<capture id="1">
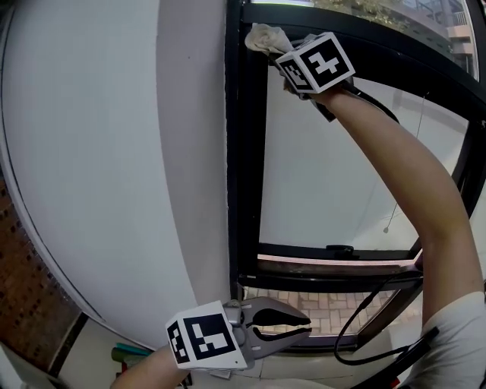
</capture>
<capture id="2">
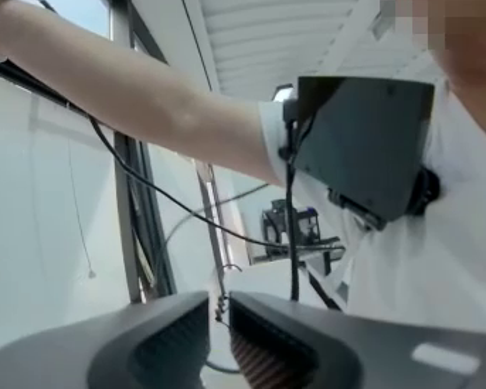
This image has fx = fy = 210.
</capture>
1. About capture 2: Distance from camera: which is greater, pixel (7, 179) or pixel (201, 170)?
pixel (201, 170)
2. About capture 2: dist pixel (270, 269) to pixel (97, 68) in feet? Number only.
6.5
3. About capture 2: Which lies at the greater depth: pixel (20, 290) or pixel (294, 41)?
pixel (294, 41)
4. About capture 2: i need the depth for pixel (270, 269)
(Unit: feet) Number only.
6.3
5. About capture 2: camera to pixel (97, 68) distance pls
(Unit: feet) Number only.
0.5
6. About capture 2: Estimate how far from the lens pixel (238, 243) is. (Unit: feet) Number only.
10.3
